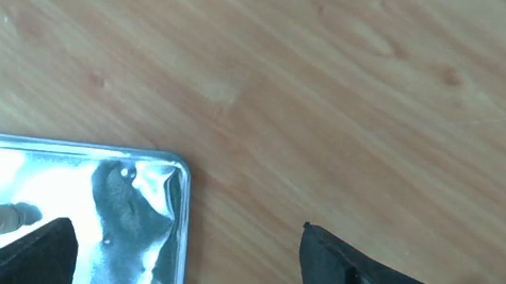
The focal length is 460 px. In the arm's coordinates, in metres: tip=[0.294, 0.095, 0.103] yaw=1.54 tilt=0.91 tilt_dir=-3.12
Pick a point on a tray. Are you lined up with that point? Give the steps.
Tray: pixel (110, 187)
Going straight down, the gripper lands at: (207, 216)
Error right in the image ≈ -0.051 m
Error up in the image ≈ 0.015 m
Image right, in the arm's axes = (cos(yaw), sin(yaw)) = (cos(1.54), sin(1.54)) = (0.031, 1.000)
Image up, in the arm's axes = (-sin(yaw), cos(yaw)) = (-1.000, 0.031)
Move = error right × image right + error up × image up = -0.051 × (0.031, 1.000) + 0.015 × (-1.000, 0.031) = (-0.017, -0.051) m
Target = tip + move = (0.294, 0.095) + (-0.017, -0.051) = (0.277, 0.044) m
Length of the move = √((-0.017)² + (-0.051)²) = 0.054 m
Lined up (within 0.02 m)? 0.054 ≥ 0.02, so no
